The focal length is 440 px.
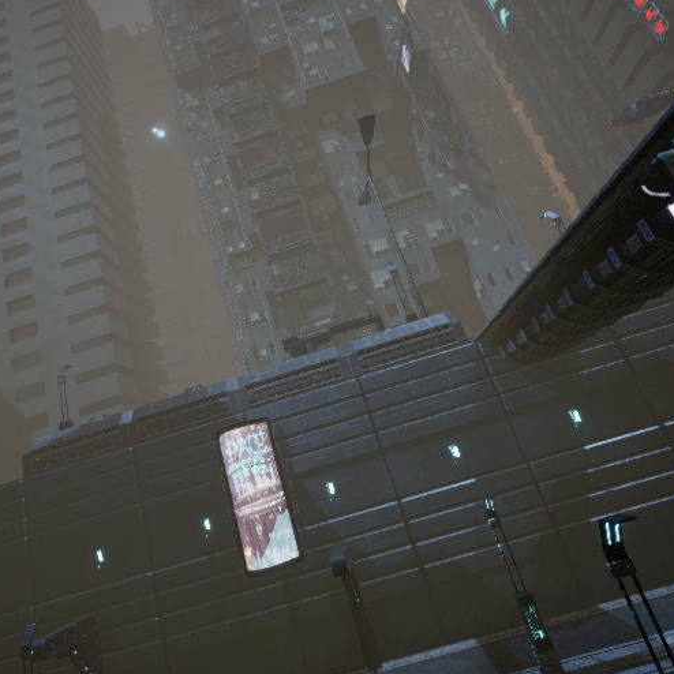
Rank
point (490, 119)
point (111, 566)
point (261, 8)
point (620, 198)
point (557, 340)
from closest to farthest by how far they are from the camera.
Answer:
1. point (620, 198)
2. point (557, 340)
3. point (111, 566)
4. point (261, 8)
5. point (490, 119)

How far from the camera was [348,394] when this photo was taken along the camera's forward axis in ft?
70.7

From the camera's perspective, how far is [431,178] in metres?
42.9

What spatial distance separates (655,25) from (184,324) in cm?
6723

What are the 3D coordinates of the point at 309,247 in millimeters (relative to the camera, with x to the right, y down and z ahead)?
(-2556, -7556, 37385)

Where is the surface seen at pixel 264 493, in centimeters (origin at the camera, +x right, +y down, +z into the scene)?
(-361, 760, 2069)

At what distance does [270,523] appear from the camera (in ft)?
66.3

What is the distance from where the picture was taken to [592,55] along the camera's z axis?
47112mm

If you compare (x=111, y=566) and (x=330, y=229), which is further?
(x=330, y=229)

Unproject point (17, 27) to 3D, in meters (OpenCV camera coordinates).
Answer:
(-39.24, -37.73, 51.03)

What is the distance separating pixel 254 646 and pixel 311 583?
3.68m

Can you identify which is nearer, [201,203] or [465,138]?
[465,138]

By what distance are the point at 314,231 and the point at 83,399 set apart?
25822mm

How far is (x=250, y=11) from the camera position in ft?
147

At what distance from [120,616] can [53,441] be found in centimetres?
946

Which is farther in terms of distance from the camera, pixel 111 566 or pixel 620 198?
pixel 111 566

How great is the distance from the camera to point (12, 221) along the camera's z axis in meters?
42.7

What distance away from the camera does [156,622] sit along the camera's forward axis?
1874 cm

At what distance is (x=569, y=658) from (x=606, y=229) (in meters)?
13.9

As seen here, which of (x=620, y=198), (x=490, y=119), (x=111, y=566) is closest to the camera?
(x=620, y=198)

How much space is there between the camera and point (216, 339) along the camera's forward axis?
71.2m

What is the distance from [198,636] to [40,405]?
2827cm

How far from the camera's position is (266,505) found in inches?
807
